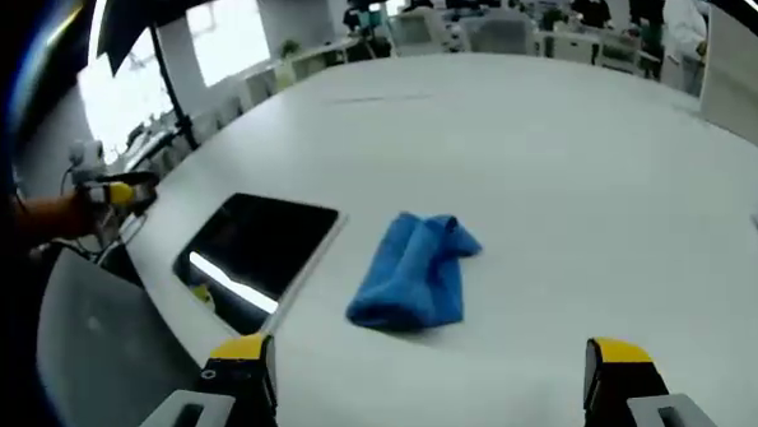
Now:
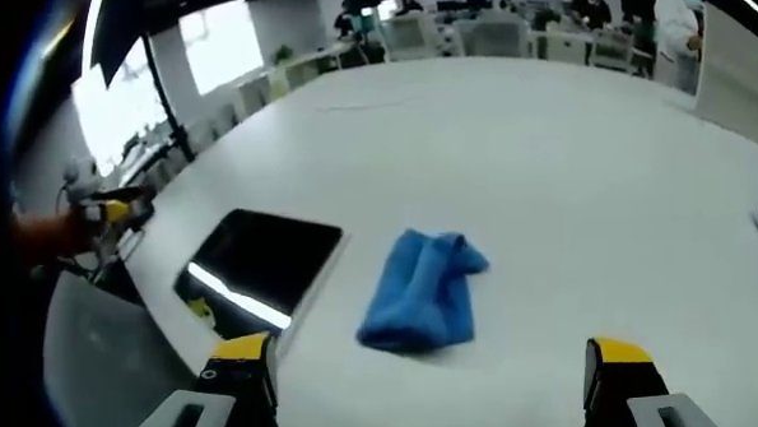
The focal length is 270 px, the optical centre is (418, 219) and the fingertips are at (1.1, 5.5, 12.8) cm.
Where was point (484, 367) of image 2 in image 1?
[475, 350]
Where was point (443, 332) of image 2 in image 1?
[431, 309]
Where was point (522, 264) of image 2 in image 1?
[515, 250]
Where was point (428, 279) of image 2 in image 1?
[419, 259]
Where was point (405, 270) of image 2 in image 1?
[397, 250]
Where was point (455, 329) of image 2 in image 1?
[444, 308]
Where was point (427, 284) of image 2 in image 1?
[418, 264]
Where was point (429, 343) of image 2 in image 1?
[417, 321]
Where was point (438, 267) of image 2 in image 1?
[429, 248]
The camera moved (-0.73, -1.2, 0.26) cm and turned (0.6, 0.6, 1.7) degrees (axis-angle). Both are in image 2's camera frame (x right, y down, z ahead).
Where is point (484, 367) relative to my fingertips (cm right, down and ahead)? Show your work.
Same point in image 1: (475, 350)
Lens distortion: too large to triangulate
Depth: about 15.4 cm
Right of the camera: about 4.4 cm
Down from the camera: about 9.7 cm
From the fingertips = (right, down, depth) - fingertips = (4.4, 9.7, 15.4) - (1.1, 5.5, 12.8) = (3.3, 4.2, 2.6) cm
Would the fingertips close on that exact spot? no
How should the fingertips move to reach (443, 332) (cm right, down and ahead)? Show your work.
Same point in image 1: (431, 309)
Lens distortion: too large to triangulate
Depth: about 15.9 cm
Right of the camera: about 1.6 cm
Down from the camera: about 7.1 cm
From the fingertips = (right, down, depth) - fingertips = (1.6, 7.1, 15.9) - (1.1, 5.5, 12.8) = (0.5, 1.6, 3.1) cm
Would the fingertips close on that exact spot? no
